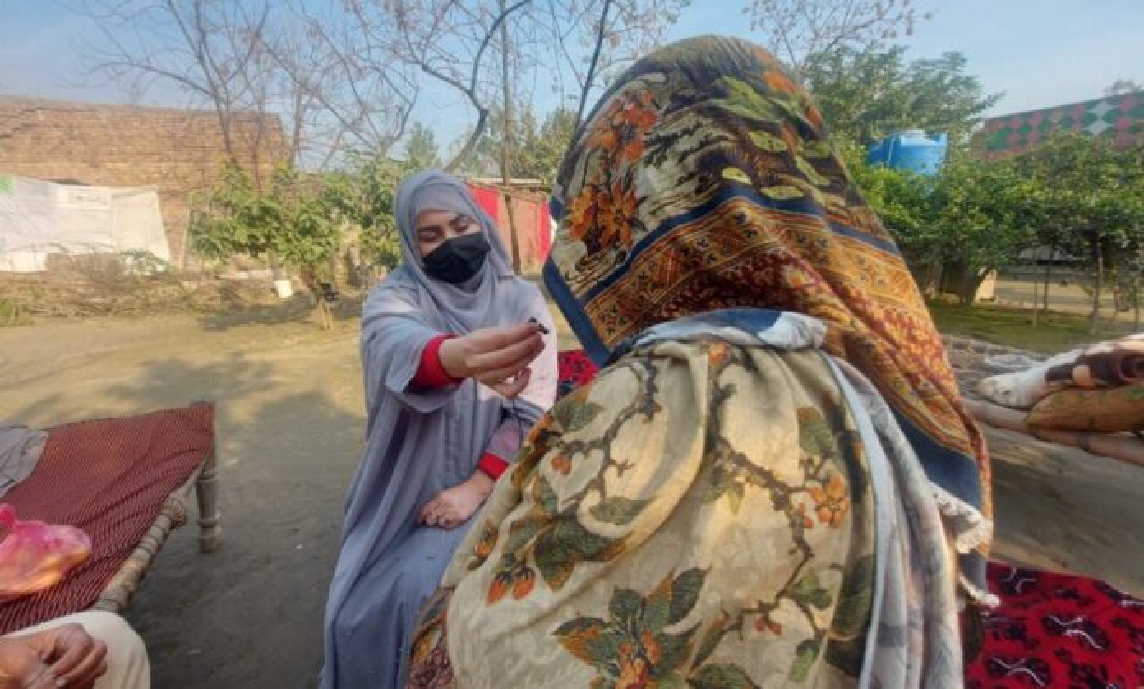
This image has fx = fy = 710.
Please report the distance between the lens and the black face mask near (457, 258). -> approximately 1445 millimeters
